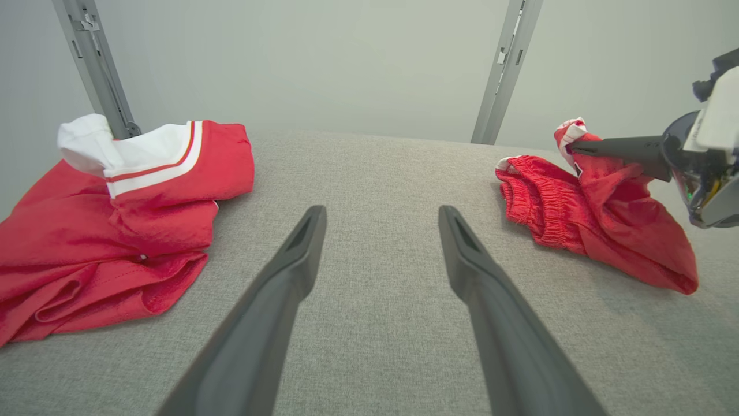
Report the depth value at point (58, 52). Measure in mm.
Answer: 519 millimetres
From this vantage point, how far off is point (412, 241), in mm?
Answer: 266 millimetres
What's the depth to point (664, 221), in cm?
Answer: 22.2 centimetres
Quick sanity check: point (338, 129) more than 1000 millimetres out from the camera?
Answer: no
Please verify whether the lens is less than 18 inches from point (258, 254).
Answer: yes
